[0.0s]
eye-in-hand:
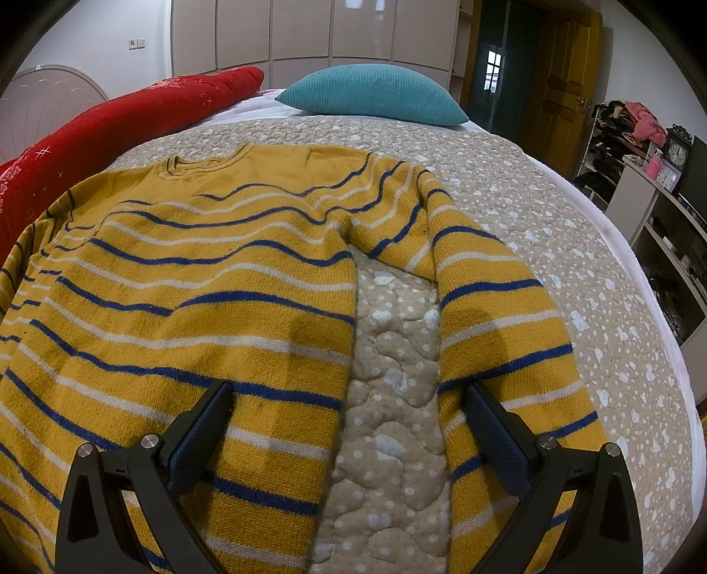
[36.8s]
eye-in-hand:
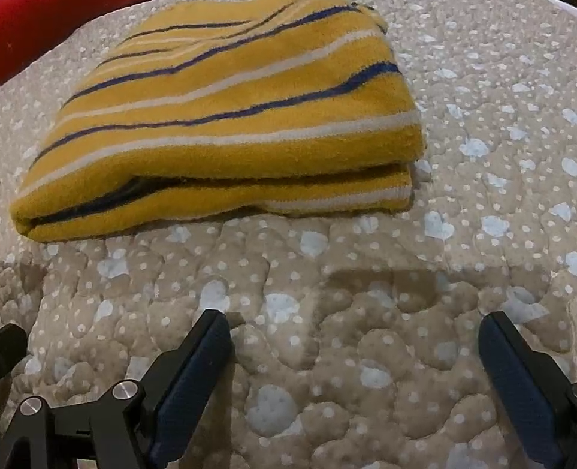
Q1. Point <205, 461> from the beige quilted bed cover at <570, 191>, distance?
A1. 19.9 cm

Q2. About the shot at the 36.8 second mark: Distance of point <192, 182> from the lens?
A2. 15.1 cm

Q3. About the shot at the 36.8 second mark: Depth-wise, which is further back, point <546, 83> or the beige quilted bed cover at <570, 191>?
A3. point <546, 83>

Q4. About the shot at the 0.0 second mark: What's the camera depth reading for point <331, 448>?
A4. 9.3 cm

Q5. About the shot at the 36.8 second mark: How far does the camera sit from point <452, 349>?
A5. 11.1 cm

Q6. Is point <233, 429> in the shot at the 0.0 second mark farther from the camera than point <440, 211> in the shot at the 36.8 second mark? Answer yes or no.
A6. no

